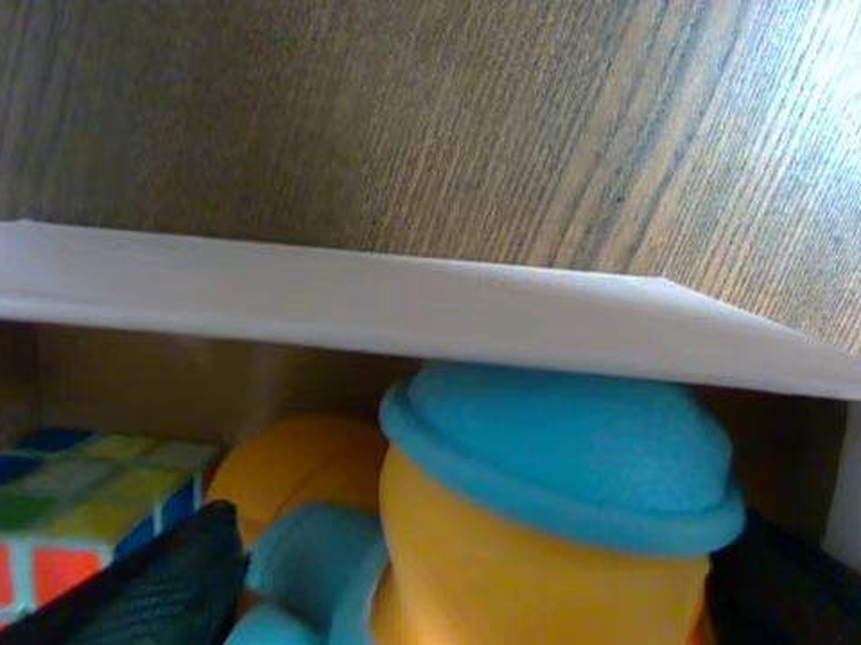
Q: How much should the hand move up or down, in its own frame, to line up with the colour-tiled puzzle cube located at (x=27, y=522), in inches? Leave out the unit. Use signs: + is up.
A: -1.0
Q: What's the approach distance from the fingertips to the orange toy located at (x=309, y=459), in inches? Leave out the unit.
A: 1.4
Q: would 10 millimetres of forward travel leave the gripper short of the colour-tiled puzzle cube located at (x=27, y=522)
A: yes
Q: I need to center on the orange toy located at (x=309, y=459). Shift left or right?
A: left
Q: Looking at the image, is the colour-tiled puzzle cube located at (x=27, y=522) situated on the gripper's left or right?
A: left
